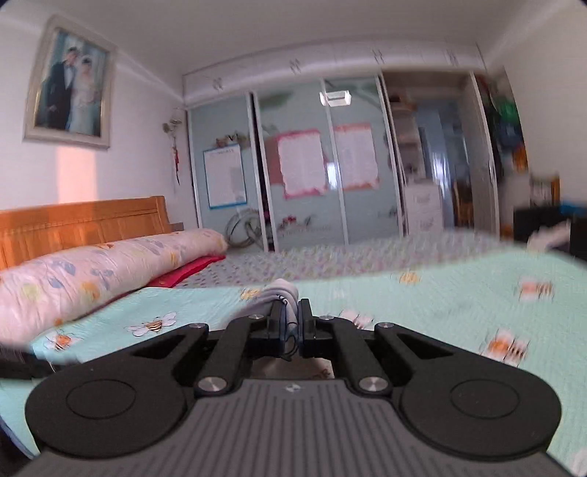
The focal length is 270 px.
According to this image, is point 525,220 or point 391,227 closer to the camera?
point 525,220

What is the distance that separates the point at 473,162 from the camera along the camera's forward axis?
2.62 meters

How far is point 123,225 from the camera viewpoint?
4.871ft

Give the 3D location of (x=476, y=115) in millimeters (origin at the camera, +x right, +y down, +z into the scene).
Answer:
(1886, -1305, 2194)

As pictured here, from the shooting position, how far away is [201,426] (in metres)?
0.04

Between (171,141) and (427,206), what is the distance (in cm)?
254.0

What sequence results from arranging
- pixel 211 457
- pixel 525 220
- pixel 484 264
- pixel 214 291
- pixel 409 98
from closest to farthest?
pixel 211 457
pixel 484 264
pixel 214 291
pixel 525 220
pixel 409 98

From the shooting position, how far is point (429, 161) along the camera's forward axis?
9.330 ft

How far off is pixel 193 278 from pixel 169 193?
1.29 metres

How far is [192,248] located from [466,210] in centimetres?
313.1

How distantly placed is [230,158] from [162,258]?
1673mm

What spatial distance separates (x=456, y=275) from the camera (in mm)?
797

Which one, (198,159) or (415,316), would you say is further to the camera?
(198,159)

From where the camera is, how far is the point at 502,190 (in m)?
2.28

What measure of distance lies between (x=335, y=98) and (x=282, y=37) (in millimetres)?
844

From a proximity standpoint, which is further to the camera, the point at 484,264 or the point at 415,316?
the point at 484,264

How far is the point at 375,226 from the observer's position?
2.55 metres

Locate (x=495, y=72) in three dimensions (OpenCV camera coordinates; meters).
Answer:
(2.091, -1.762, 1.891)

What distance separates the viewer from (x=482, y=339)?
42.1 centimetres

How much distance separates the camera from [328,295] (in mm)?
853

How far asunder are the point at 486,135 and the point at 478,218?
102.2 centimetres

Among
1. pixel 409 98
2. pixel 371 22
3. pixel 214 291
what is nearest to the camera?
pixel 214 291

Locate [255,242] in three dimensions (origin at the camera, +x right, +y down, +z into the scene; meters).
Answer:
(-0.411, 0.023, 2.738)
